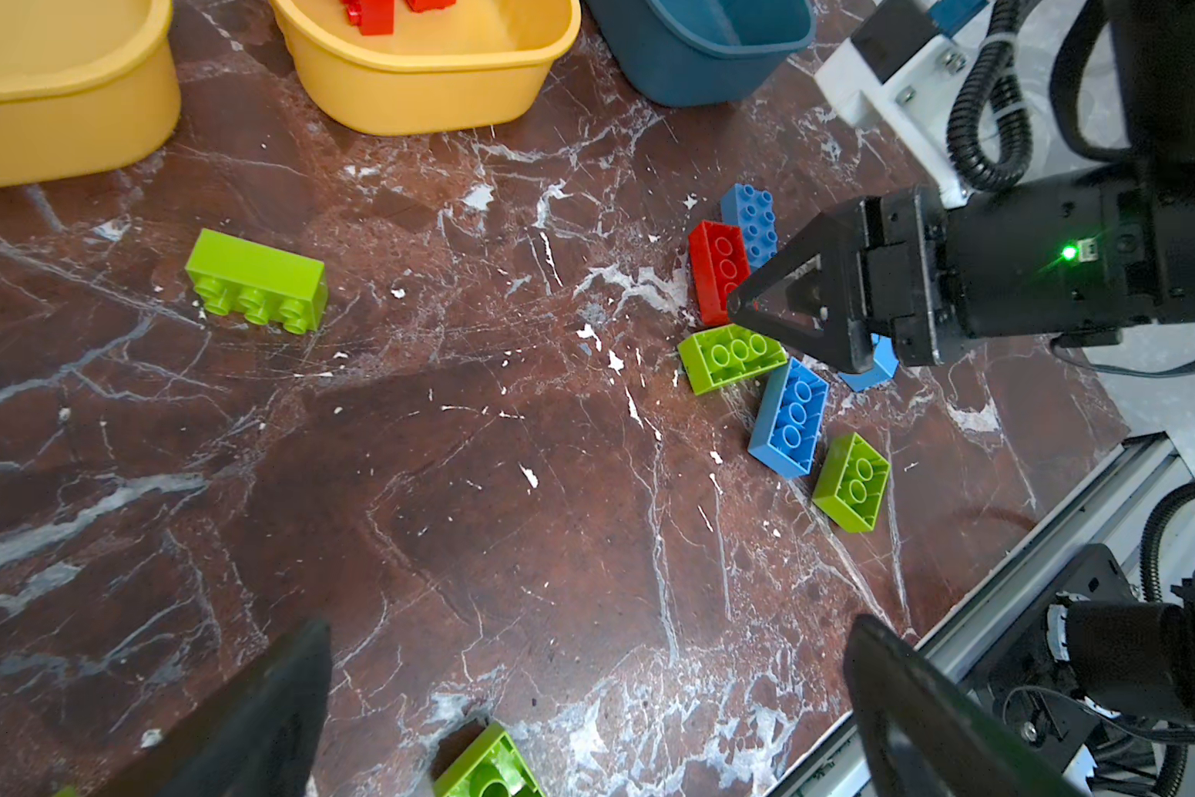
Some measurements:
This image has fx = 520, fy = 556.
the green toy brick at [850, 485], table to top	24 millimeters
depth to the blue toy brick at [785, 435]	322 millimeters
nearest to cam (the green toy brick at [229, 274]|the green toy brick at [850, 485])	the green toy brick at [229, 274]
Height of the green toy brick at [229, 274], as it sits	32 millimeters
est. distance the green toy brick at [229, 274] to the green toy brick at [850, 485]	346 millimeters
